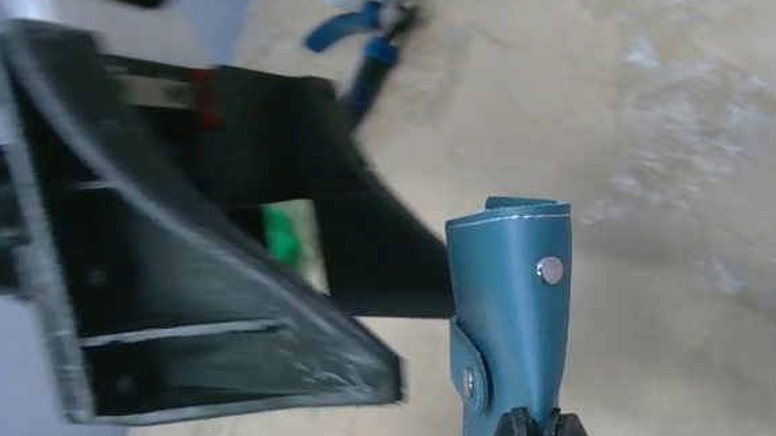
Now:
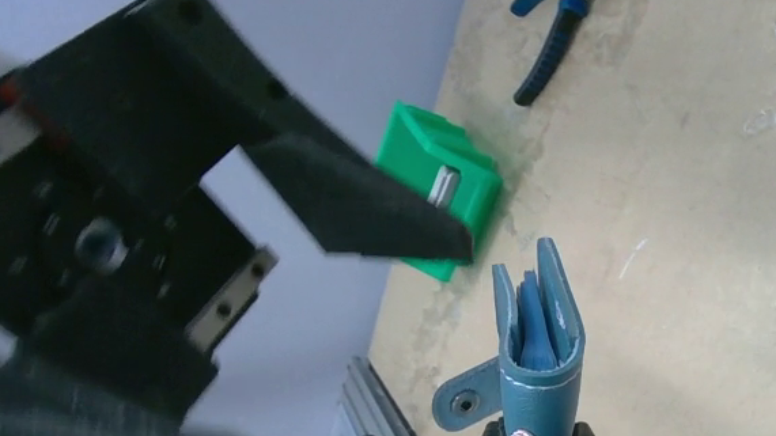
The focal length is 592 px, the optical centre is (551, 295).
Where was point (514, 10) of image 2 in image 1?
[308, 45]
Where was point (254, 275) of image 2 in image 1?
moved
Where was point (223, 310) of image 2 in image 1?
moved
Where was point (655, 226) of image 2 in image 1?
hidden
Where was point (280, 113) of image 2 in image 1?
moved
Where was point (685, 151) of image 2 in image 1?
hidden
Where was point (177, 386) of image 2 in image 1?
moved
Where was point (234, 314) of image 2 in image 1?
moved
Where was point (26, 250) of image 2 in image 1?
moved
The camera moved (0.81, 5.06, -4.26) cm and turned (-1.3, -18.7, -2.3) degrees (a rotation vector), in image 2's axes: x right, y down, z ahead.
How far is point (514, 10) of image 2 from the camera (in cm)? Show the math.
In image 1: (308, 45)
Lens distortion: small
Without the rotation = (308, 45) rotated by (1.3, 18.7, 2.3) degrees = (522, 42)
Shift in y = 42 - 10 = 32 px
Pixels from centre = 42 - 295 = -253 px
Depth = (focal length * move down - pixels from centre * move ahead) / shift = (592 * 5.06 - (-253) * (-4.26)) / 32 = (2995.52 - 1077.78) / 32 = 1917.74 / 32 = 59.9 cm
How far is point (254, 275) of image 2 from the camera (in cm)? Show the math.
In image 1: it moved, so can't triangulate
Estimated depth ≈ 22.3 cm
